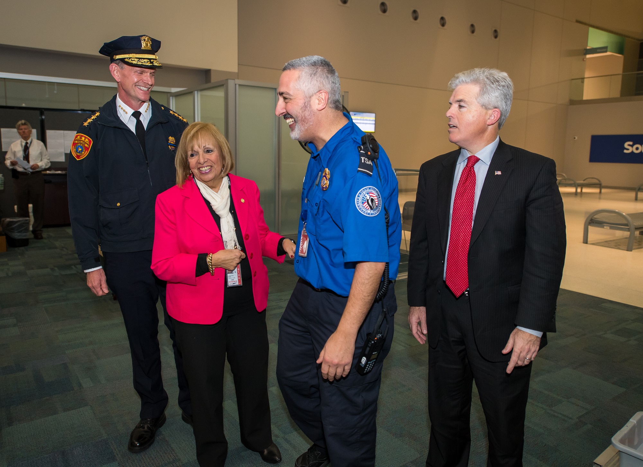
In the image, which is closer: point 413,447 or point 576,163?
point 413,447

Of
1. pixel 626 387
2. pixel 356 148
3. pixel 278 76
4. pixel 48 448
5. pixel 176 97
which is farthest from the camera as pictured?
pixel 278 76

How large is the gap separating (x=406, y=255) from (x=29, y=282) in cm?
430

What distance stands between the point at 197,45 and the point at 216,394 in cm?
661

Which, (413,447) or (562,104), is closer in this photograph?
(413,447)

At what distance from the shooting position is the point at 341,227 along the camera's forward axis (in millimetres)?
1451

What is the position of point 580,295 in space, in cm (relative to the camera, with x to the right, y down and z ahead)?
(257, 62, 470)

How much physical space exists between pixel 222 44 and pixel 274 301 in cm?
499

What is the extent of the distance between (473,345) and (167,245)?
1170 mm

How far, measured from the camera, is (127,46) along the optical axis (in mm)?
2004

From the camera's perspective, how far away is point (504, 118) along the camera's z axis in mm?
1600

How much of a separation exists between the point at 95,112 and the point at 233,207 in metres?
0.81

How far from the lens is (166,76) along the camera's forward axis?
7.35 m

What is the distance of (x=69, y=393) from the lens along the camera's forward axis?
272 cm

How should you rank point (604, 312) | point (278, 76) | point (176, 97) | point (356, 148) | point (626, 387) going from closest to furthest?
1. point (356, 148)
2. point (626, 387)
3. point (604, 312)
4. point (176, 97)
5. point (278, 76)

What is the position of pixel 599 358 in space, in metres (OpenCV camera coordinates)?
(1.90, 0.85, 3.24)

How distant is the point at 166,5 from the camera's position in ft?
22.7

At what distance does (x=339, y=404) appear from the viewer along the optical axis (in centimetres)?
157

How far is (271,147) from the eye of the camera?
21.0 feet

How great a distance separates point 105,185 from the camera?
202 cm

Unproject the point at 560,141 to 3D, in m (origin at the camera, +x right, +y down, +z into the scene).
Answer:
(9.29, -3.57, 18.39)

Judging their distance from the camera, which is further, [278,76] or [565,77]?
[565,77]

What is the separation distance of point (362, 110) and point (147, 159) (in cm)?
1080
